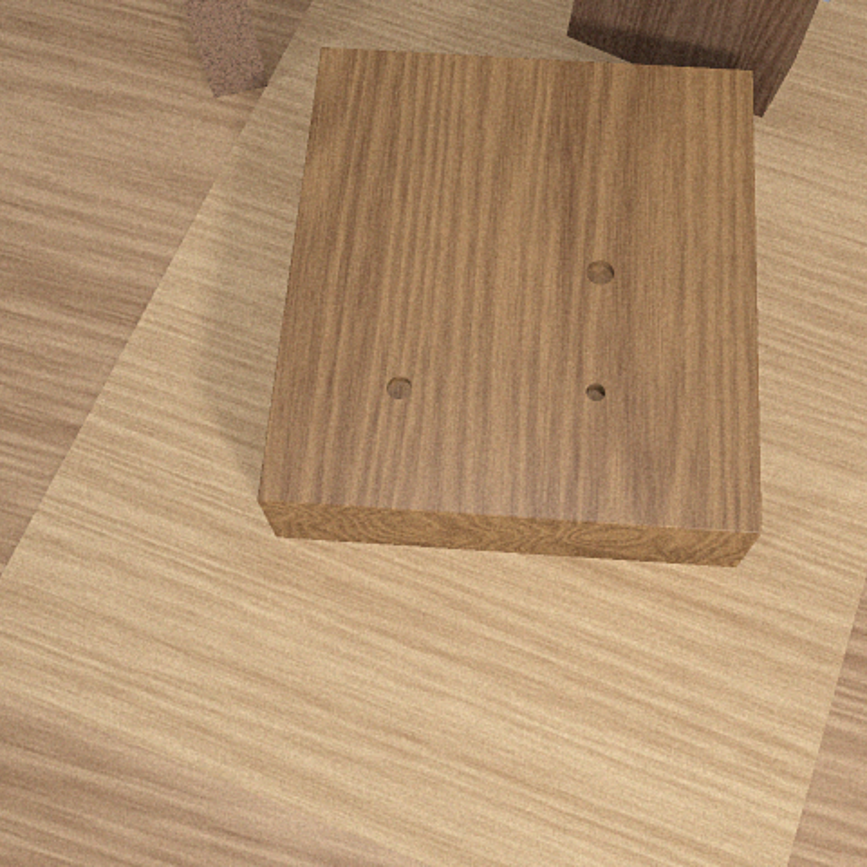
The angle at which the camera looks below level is 68 deg.
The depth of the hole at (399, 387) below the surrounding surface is 0.004 m.
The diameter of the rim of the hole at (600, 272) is 0.011 m.
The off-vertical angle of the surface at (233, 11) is 0 deg.
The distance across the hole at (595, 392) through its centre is 0.007 m.
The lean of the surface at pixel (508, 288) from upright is 90 deg.
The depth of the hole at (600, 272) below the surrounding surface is 0.004 m.
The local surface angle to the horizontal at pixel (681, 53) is 75 deg.
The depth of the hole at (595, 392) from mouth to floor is 0.006 m.
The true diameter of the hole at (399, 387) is 0.009 m.
